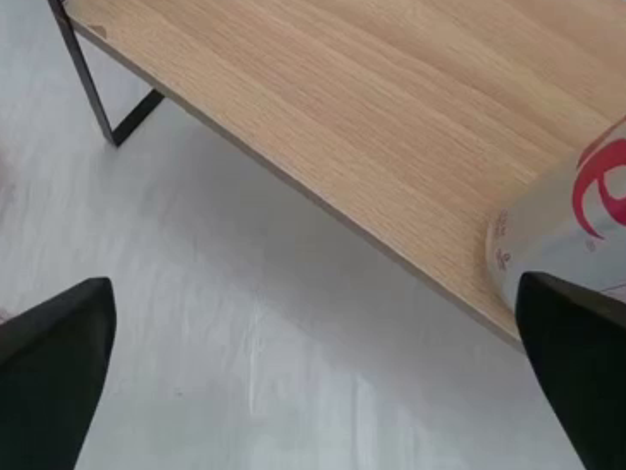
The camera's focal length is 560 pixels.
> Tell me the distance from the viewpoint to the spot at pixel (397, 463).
The camera is 36.1cm from the spot at pixel (397, 463).
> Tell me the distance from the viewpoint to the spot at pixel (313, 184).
The camera is 24.9cm from the spot at pixel (313, 184).
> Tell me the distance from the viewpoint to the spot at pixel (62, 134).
The camera is 39.0cm from the spot at pixel (62, 134).
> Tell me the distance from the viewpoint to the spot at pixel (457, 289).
The camera is 24.5cm from the spot at pixel (457, 289).
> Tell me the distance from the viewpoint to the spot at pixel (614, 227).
The camera is 17.0cm from the spot at pixel (614, 227).
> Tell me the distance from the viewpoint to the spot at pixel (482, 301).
The camera is 24.5cm from the spot at pixel (482, 301).
